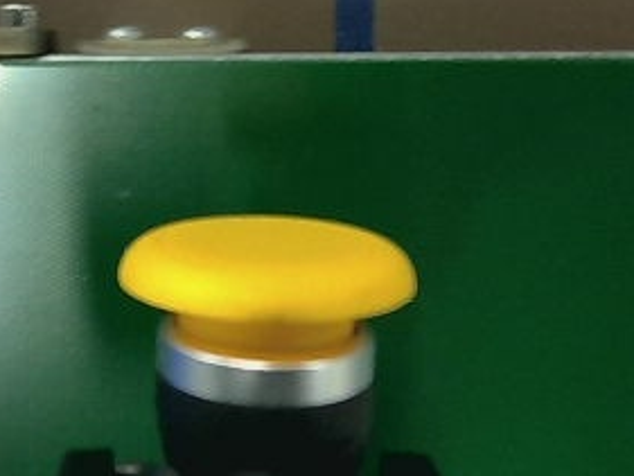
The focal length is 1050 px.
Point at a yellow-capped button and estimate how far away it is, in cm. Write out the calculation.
Pixel: (256, 285)
Edge pixels: (125, 286), (414, 286)
Size in the image = 414 - 125 = 289 px
True size: about 4.2 cm
Depth = focal length * true size / size in the image = 1050 * 4.2 / 289 = 15.3 cm
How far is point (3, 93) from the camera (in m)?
0.201
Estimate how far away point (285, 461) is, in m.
0.138
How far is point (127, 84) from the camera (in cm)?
20.1
